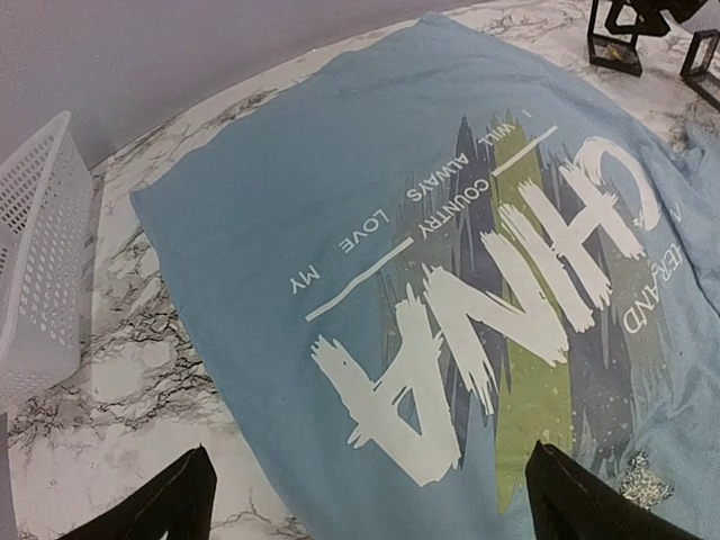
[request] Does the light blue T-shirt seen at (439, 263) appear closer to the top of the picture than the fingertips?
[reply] yes
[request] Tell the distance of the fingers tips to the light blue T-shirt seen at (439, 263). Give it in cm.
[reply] 18.8 cm
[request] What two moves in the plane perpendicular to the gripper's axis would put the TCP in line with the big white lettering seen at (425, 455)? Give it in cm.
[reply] 3.3 cm right / 9.2 cm down
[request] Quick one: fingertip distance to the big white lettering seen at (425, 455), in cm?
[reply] 12.7 cm
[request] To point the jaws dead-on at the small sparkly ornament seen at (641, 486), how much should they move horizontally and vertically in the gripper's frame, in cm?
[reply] 16.4 cm right / 9.4 cm down
